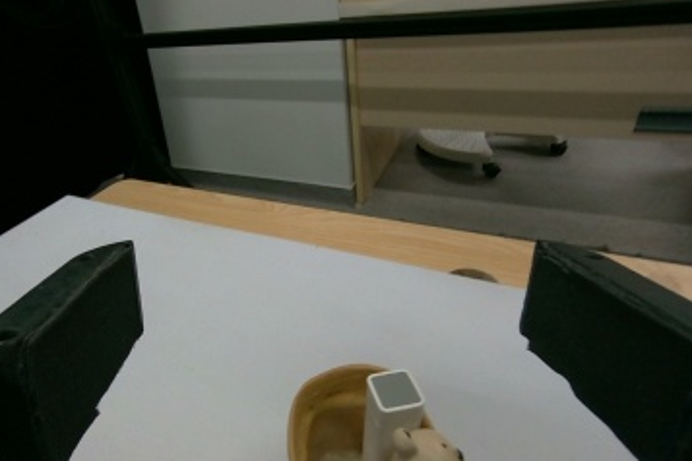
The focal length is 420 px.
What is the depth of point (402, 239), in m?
0.452
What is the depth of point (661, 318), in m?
0.064
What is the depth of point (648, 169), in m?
1.586
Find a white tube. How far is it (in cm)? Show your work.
Pixel: (396, 403)
Opposite edges: (365, 415), (423, 415)
Size in the image = 423 - 365 = 58 px
True size ≈ 2.4 cm
Distance from the camera = focal length · true size / size in the image = 420 · 2.4 / 58 = 17.4 cm
